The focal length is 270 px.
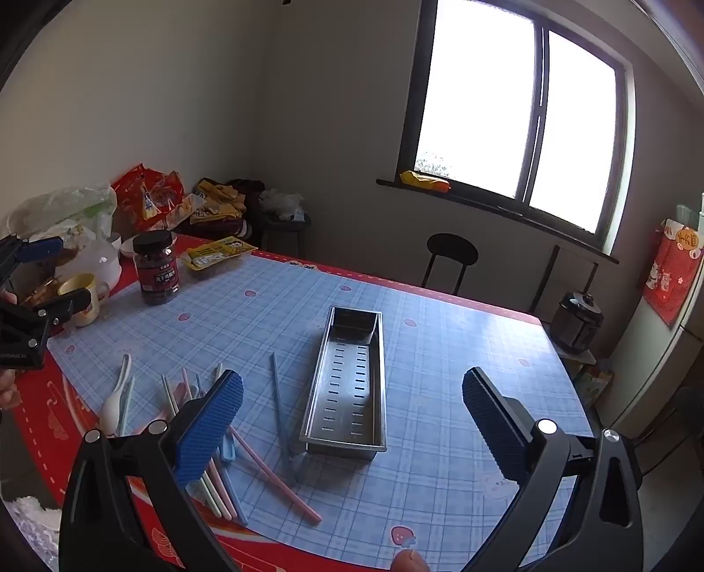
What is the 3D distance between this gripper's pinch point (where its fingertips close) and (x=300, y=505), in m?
0.215

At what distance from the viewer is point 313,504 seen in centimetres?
22.4

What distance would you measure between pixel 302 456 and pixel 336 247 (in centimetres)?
127.2

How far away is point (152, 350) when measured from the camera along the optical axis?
1.209 ft

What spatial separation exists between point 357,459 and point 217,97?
4.773 feet

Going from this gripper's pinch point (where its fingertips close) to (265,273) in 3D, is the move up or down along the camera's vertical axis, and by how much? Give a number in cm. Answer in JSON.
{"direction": "up", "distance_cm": 8.6}

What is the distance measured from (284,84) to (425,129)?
2.692 ft

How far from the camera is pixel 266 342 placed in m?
0.447

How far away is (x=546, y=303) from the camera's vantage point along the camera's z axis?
130.9 cm

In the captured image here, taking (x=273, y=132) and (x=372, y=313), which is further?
(x=273, y=132)

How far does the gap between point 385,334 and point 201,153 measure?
3.779ft

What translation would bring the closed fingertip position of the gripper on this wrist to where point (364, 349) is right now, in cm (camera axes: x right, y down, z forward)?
(2.5, 6.3, 34.3)

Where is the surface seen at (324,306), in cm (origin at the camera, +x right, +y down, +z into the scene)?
(-5.5, 3.0, 57.2)

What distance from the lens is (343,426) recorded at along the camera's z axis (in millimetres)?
326

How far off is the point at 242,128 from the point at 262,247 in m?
0.700

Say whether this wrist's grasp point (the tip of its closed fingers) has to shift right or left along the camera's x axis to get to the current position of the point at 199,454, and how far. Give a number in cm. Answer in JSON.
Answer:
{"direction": "left", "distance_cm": 5.1}

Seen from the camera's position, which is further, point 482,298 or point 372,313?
point 482,298

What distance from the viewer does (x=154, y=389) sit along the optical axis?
0.305 metres

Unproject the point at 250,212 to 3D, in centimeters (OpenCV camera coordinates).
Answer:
(-45.6, -36.6, 114.5)

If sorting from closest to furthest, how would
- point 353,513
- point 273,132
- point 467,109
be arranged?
point 353,513
point 467,109
point 273,132

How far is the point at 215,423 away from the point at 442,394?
0.385 metres

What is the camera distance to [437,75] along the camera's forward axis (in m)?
1.037

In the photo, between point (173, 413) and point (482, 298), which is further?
point (482, 298)

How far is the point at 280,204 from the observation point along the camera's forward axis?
120.3 centimetres

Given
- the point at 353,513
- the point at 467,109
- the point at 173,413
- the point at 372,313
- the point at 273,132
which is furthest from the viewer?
the point at 273,132

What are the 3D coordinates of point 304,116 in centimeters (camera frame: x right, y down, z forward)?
(-24.3, -93.9, 121.3)

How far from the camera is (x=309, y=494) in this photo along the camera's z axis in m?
0.235
